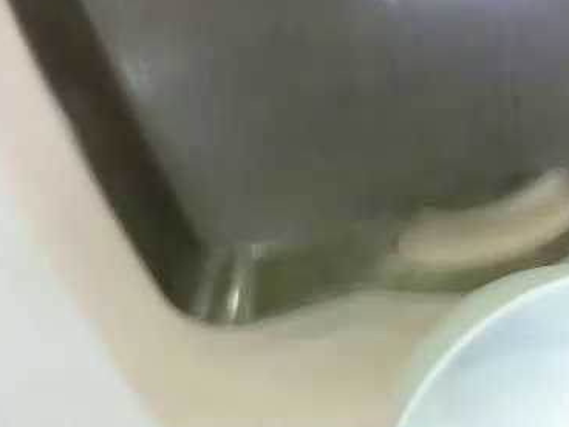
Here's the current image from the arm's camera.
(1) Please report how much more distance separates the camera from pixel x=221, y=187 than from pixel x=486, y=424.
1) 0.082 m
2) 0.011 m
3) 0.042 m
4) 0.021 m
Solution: 1
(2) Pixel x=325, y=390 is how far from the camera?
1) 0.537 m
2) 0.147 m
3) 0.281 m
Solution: 3
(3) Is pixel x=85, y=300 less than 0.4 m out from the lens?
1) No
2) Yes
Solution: 2
